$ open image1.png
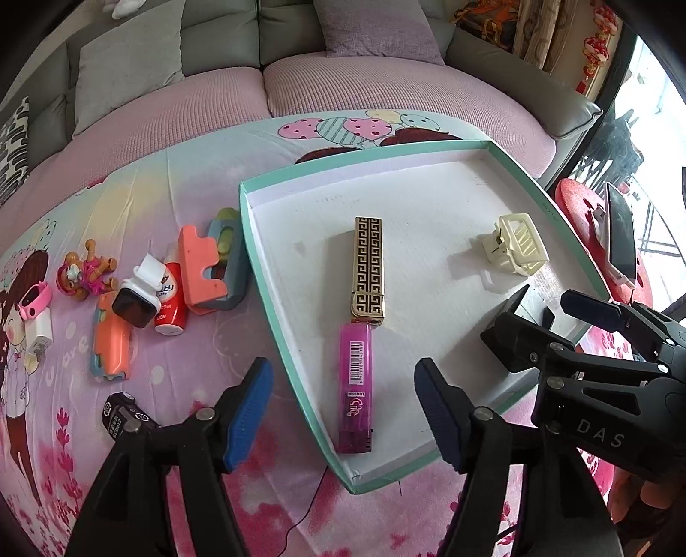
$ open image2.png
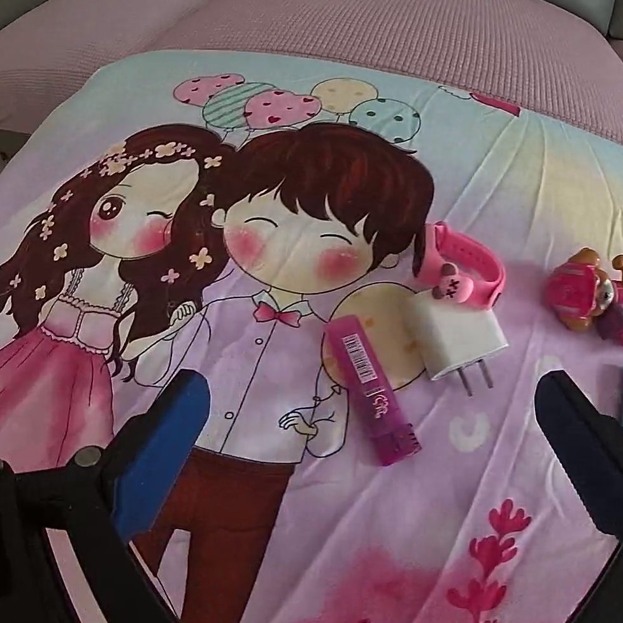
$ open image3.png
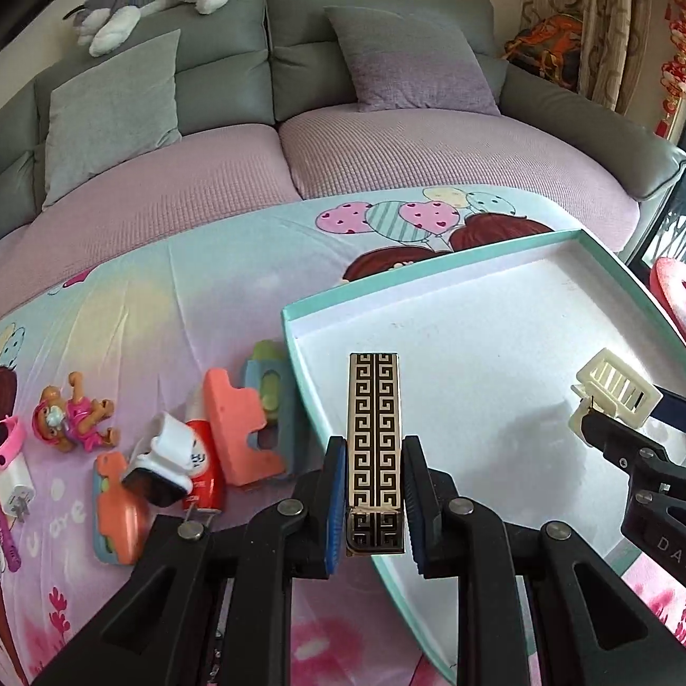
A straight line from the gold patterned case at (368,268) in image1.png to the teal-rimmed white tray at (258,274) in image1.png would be 7.1 centimetres long.
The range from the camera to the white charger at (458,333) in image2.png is 18.5 centimetres.
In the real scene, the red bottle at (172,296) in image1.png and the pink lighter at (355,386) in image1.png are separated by 13.9 centimetres, point to point.
